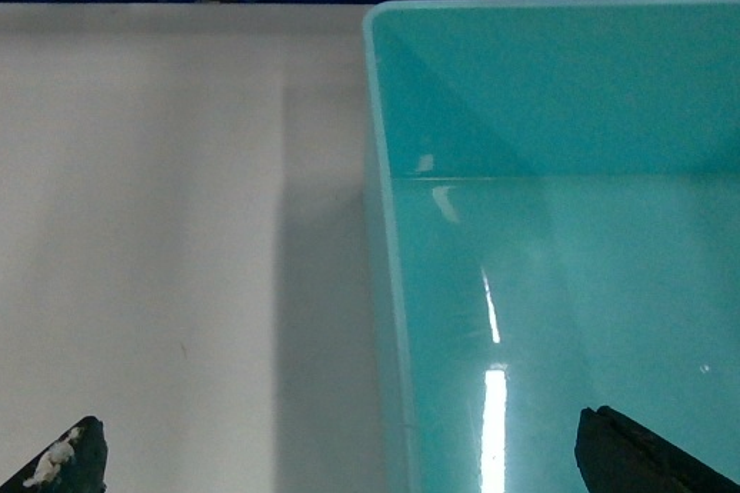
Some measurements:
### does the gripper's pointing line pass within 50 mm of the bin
nope

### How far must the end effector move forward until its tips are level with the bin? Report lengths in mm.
112

